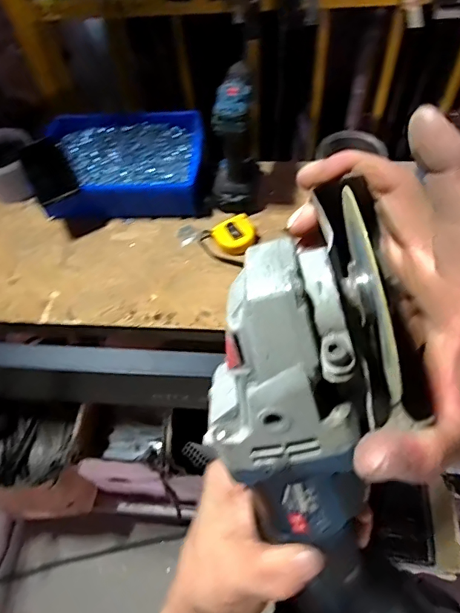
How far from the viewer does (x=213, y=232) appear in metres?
0.807

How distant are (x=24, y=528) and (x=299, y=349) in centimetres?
156.3

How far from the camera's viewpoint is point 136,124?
90.3 centimetres

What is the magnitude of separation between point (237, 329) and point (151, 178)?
0.705 meters

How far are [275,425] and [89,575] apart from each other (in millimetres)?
1430

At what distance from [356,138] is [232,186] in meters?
0.233

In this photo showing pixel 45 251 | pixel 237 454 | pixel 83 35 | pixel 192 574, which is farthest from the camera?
pixel 83 35

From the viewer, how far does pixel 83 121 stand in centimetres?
91.2

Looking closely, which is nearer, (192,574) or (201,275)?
(192,574)

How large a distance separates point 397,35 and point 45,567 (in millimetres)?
1640

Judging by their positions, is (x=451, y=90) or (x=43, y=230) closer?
(x=43, y=230)

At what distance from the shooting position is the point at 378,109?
1.067 metres

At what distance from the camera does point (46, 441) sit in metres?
1.236

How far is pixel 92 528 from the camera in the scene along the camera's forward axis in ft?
4.830

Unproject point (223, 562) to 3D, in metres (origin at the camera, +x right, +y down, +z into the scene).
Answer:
(-0.004, 0.137, 0.267)

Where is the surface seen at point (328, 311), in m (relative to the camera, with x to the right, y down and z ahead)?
(0.040, 0.001, 0.193)

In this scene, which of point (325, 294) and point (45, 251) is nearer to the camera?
point (325, 294)

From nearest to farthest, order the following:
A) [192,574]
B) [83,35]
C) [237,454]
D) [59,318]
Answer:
[237,454], [192,574], [59,318], [83,35]

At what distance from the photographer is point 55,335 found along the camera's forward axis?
0.744m

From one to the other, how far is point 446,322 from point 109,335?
24.28 inches

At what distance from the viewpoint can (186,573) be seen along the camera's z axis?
0.289 meters

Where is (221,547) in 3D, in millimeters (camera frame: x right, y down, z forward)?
(-5, 133, 276)

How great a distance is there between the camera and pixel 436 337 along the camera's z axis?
0.725ft
